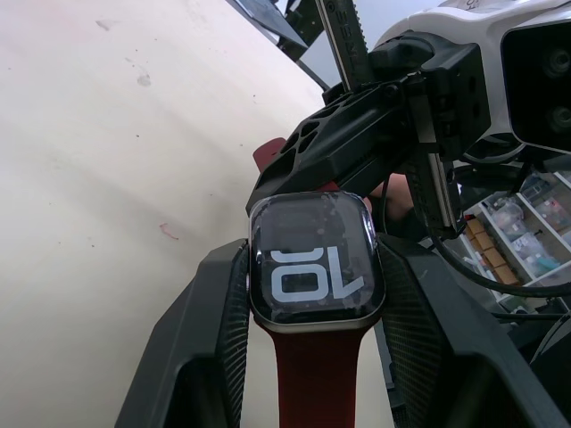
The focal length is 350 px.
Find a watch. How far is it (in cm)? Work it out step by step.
Pixel: (316, 272)
Opposite edges: (252, 309), (379, 309)
Size in pixels = 379 - 252 = 127 px
True size ≈ 3.0 cm
Depth = focal length × true size / size in pixels = 350 × 3.0 / 127 = 8.3 cm
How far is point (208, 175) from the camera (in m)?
0.216
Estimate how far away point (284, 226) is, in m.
0.095
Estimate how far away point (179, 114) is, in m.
0.235
